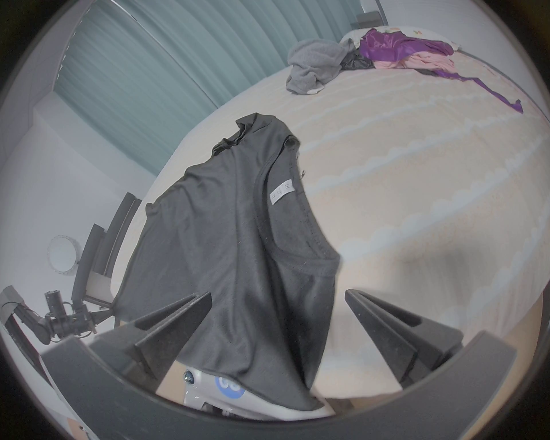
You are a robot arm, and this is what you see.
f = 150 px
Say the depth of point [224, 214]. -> Roughly 20.3 cm.
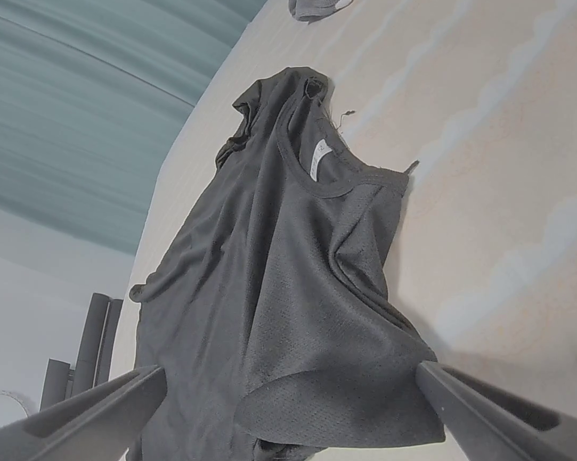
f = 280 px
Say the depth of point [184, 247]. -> Roughly 40.4 cm.
